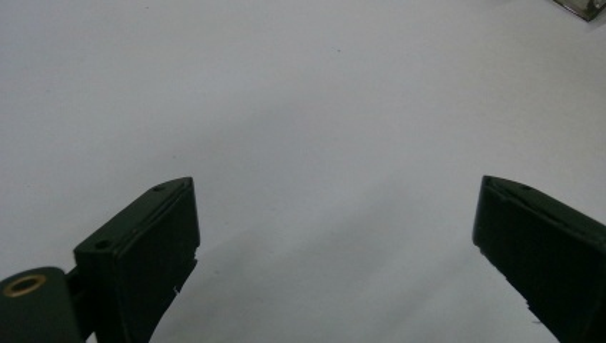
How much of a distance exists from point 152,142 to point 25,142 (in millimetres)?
56

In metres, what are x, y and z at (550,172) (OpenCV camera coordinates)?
(0.126, 0.000, 0.156)

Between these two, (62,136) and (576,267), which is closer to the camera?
(576,267)

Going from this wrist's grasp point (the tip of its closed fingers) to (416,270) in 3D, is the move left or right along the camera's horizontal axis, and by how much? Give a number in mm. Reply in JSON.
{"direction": "right", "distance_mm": 36}

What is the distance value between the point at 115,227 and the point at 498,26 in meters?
0.273

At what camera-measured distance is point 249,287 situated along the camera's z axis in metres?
0.115

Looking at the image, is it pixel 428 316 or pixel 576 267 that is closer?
pixel 576 267

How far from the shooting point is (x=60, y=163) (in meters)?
0.137

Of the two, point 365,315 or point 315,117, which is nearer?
point 365,315

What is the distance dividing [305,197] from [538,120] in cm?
14.5

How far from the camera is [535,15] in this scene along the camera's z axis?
24.1cm

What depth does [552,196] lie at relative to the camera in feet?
0.487

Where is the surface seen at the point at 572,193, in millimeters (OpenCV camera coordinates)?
(131, 11, 150)

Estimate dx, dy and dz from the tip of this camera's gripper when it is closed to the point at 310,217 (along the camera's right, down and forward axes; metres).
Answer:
(-0.006, 0.012, 0.019)

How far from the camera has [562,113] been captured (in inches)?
7.15

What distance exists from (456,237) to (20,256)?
17.2cm

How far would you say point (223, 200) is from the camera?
0.134m

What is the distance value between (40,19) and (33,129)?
0.305 ft

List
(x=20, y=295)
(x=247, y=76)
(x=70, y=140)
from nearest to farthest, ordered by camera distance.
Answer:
(x=20, y=295) < (x=70, y=140) < (x=247, y=76)

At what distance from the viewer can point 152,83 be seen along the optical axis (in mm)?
168

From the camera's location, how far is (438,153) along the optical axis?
0.157 m

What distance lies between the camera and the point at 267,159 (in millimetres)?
147

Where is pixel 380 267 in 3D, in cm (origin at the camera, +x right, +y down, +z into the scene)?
(3.1, 3.8, 12.3)

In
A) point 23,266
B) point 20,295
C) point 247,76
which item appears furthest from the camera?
point 247,76

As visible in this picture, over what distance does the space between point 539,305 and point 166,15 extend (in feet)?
0.780

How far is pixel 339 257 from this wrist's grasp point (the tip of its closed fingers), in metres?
0.029

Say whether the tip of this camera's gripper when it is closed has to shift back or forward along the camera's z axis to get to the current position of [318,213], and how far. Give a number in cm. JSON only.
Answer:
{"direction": "forward", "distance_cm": 2.1}
